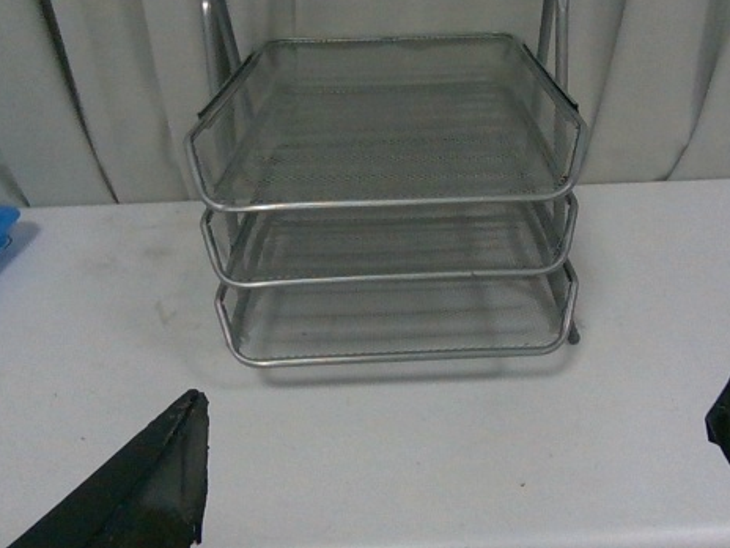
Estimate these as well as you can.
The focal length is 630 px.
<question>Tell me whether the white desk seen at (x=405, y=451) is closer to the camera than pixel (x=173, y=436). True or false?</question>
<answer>false</answer>
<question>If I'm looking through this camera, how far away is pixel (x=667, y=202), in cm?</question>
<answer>approximately 71.7 centimetres</answer>
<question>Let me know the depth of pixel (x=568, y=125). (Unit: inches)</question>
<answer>approximately 16.1 inches</answer>
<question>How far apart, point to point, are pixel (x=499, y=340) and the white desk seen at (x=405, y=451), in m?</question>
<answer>approximately 0.139 metres</answer>
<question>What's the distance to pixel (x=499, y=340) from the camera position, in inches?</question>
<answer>approximately 20.6 inches</answer>
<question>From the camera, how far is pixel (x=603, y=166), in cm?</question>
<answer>approximately 72.1 centimetres</answer>
